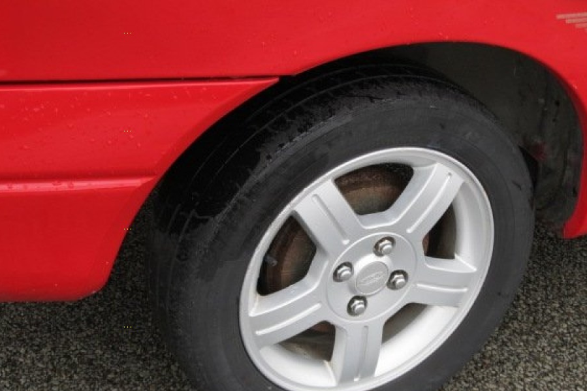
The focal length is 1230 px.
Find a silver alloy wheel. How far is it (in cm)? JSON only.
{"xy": [372, 278], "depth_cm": 177.6}
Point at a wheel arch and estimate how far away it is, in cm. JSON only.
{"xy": [499, 92], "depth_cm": 197.6}
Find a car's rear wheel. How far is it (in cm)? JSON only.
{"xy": [343, 250], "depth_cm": 173.1}
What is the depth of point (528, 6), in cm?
159.2
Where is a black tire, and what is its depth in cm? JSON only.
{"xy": [269, 179], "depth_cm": 160.3}
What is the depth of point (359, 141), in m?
1.631
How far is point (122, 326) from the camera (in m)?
2.099
